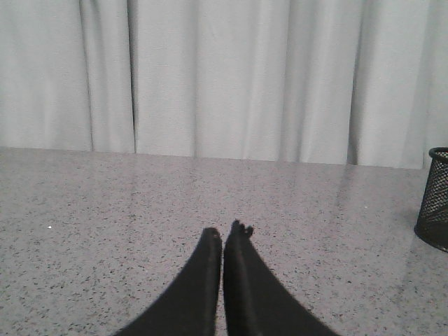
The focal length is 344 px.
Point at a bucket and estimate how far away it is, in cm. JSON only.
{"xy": [437, 198], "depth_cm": 37.5}
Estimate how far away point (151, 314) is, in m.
0.067
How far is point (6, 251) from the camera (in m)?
0.310
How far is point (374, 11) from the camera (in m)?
0.618
